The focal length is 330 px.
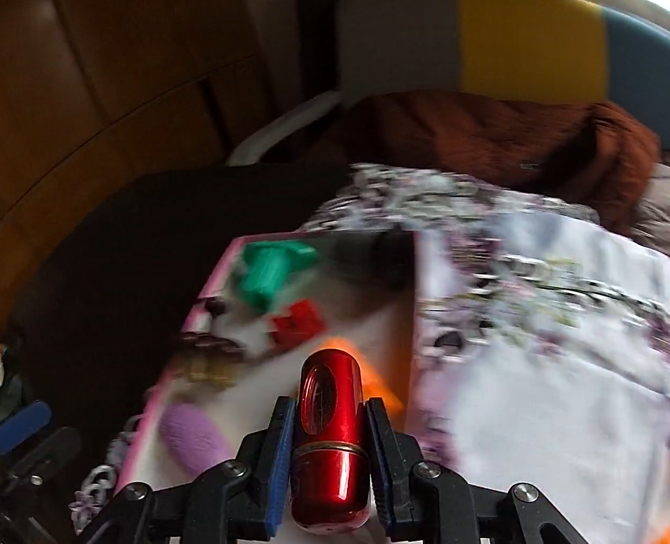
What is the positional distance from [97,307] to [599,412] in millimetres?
573

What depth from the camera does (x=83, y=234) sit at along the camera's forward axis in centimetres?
59.1

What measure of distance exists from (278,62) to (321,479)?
1.53 metres

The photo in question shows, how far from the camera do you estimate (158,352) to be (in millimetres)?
286

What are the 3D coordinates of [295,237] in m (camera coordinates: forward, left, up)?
(0.318, 0.039, 0.034)

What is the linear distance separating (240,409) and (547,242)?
0.34m

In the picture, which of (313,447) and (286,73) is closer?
(313,447)

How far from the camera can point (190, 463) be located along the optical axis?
0.564ft

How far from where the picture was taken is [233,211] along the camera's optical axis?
17.84 inches

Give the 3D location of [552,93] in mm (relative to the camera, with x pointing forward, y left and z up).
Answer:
(586, -526, 464)

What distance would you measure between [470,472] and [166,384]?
231mm

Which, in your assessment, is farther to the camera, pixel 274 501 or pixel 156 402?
pixel 156 402

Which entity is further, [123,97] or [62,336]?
[123,97]

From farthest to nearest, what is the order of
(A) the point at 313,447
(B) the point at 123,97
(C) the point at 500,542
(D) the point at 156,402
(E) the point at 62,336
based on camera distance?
(B) the point at 123,97 > (E) the point at 62,336 > (D) the point at 156,402 > (A) the point at 313,447 > (C) the point at 500,542

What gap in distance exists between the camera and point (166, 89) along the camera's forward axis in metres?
0.89

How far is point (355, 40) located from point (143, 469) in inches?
41.44

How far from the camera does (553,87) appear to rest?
22.71 inches

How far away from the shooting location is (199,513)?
0.05 metres

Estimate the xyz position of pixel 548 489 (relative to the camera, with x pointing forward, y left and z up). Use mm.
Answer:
(142, -140, -132)

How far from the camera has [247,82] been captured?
3.871 ft

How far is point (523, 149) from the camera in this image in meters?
0.50

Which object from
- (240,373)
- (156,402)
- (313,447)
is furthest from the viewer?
(240,373)

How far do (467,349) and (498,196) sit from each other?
22.3 centimetres
